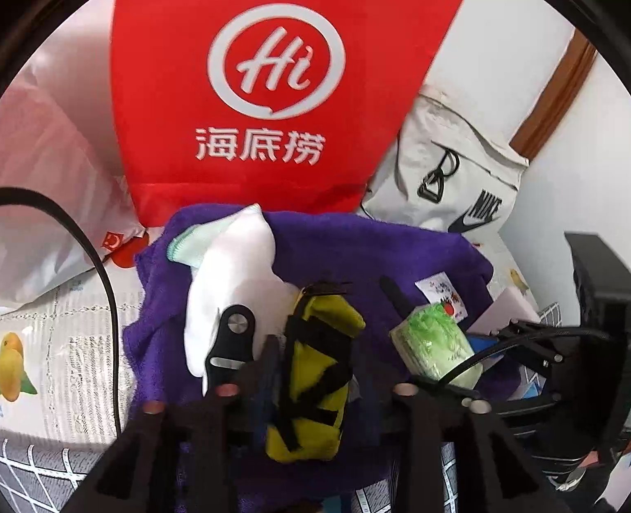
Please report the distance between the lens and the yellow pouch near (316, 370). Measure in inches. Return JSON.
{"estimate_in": 4.8}
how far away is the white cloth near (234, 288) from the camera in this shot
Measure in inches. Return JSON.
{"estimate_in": 5.3}
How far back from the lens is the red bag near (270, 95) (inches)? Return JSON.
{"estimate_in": 5.5}
